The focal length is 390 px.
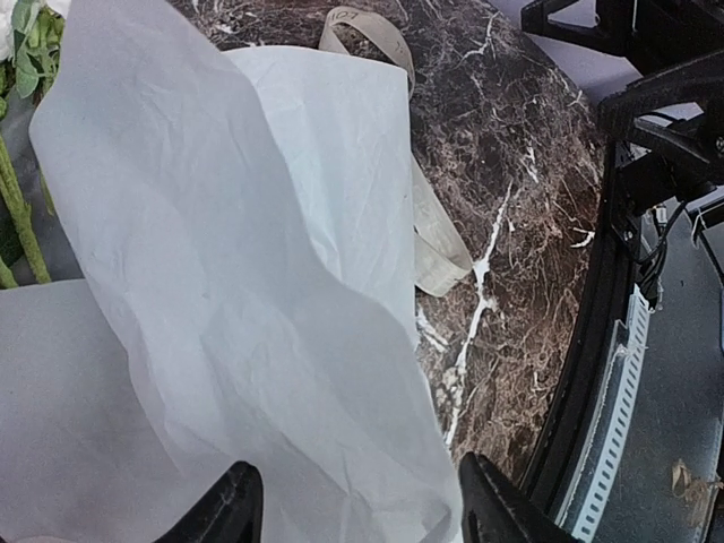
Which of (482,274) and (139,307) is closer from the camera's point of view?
(139,307)

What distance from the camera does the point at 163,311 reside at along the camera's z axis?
15.2 cm

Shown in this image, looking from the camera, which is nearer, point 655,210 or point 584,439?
point 584,439

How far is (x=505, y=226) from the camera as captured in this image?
29.4 cm

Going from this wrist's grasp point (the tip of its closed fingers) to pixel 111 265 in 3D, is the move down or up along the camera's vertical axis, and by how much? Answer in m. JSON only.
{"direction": "up", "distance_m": 0.057}

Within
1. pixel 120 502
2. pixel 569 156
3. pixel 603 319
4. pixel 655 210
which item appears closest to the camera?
pixel 120 502

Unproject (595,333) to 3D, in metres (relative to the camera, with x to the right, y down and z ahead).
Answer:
(0.225, 0.056, 0.308)

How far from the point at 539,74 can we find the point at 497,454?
0.448 metres

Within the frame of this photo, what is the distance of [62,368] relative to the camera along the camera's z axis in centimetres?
14.8

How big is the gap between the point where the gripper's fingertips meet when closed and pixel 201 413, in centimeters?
9.2

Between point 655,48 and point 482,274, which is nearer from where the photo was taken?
point 655,48

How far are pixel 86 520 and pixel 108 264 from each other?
12.8 centimetres

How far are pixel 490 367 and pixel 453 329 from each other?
4.0cm

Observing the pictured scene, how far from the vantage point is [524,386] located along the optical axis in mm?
257

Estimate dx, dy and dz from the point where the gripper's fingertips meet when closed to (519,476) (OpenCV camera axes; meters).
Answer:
(0.117, 0.092, 0.141)

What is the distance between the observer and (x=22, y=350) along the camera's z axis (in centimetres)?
14.0

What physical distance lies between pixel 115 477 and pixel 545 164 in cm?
42.6

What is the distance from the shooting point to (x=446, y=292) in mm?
252

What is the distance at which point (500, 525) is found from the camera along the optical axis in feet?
0.201

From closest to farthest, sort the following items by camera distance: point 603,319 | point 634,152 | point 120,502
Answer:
point 120,502, point 603,319, point 634,152

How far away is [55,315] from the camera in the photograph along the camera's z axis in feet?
0.498

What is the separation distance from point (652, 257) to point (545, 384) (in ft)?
0.944

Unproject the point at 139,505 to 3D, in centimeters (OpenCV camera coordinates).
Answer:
(-10.3, 11.2, 14.5)

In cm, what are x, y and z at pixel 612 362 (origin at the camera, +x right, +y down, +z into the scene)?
(24.7, 8.5, 30.5)

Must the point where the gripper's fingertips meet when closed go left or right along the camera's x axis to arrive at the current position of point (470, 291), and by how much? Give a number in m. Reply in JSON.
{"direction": "right", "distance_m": 0.079}

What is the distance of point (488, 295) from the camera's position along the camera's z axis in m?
0.266

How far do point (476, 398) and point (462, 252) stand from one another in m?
0.100
